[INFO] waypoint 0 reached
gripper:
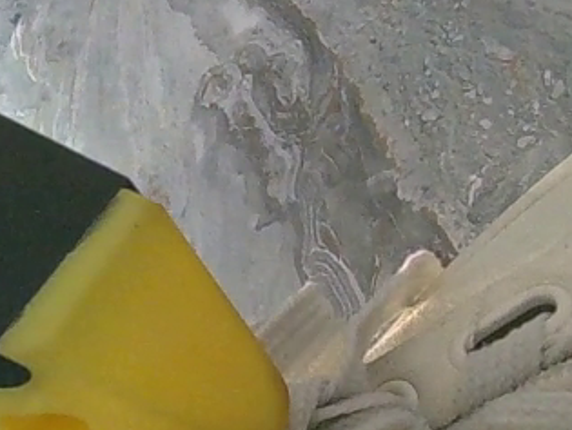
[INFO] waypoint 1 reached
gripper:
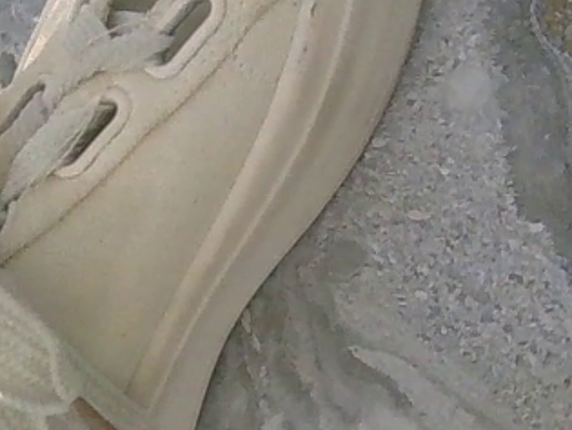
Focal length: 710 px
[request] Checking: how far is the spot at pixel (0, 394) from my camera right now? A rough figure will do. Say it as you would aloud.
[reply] fourteen centimetres
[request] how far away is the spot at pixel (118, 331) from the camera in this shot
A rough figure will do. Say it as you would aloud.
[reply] sixteen centimetres
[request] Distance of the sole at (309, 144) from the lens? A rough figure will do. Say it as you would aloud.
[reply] seventeen centimetres
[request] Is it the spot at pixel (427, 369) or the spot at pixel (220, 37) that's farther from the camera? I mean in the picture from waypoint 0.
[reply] the spot at pixel (220, 37)
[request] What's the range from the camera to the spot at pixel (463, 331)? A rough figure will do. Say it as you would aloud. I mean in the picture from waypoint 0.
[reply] thirteen centimetres
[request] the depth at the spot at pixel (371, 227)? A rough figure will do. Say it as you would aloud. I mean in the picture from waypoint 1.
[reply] nineteen centimetres
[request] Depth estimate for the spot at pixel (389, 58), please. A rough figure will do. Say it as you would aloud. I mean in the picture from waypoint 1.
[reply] eighteen centimetres
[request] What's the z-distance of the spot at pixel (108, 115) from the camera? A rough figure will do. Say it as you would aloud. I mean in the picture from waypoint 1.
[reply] sixteen centimetres
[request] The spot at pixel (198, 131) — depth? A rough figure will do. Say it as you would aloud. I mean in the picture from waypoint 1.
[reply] sixteen centimetres
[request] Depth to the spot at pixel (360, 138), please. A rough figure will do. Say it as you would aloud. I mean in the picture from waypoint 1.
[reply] nineteen centimetres
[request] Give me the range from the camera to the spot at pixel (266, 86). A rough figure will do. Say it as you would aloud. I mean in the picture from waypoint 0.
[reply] thirty-one centimetres
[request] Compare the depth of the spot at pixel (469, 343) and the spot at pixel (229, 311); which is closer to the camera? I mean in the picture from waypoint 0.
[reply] the spot at pixel (229, 311)
